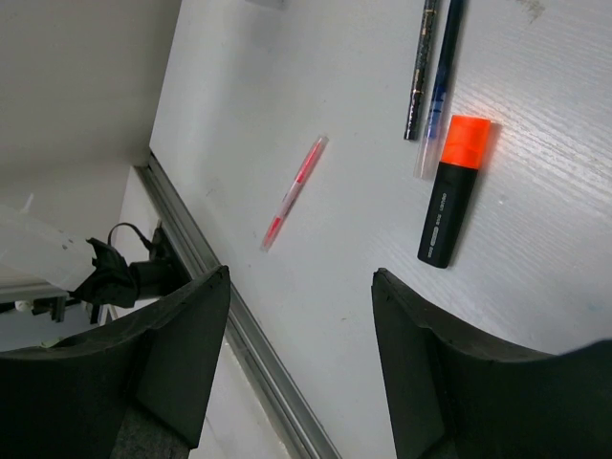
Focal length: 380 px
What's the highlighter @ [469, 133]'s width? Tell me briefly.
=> The breadth of the highlighter @ [469, 133] is about 2.4 cm.
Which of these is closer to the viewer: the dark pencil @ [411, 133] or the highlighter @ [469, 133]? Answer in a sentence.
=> The dark pencil @ [411, 133] and the highlighter @ [469, 133] differ in depth, and the closer of them is the highlighter.
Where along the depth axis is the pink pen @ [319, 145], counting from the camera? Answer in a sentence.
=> Looking through the camera, the pink pen @ [319, 145] is about 36.7 cm away.
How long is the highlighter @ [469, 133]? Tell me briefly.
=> The estimated length of the highlighter @ [469, 133] is 10.3 cm.
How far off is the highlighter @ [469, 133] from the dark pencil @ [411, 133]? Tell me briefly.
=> Straight-line distance, the dark pencil @ [411, 133] to the highlighter @ [469, 133]: 5.1 cm.
